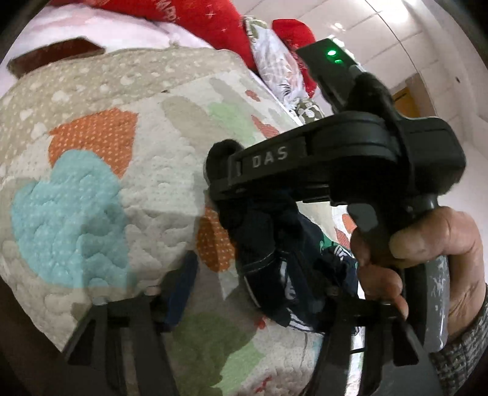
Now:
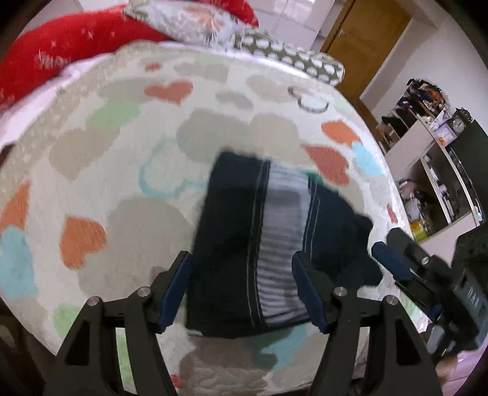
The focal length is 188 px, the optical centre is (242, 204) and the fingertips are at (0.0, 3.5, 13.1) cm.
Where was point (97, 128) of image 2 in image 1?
[220, 123]
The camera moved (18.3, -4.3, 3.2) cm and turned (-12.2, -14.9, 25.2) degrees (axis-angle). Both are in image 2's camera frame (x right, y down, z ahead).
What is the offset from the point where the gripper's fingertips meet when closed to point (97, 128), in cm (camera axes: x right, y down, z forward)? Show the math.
In image 1: (220, 123)
Lens distortion: too large to triangulate
Depth by eye ≈ 19.5 cm
Right of the camera ≈ -21.0 cm
Down from the camera ≈ -11.0 cm
From the fingertips = (right, down, depth) − fingertips = (-21.0, -11.0, 19.5) − (0.0, 3.5, 13.1) = (-21.0, -14.5, 6.4) cm
Between the fingers? no
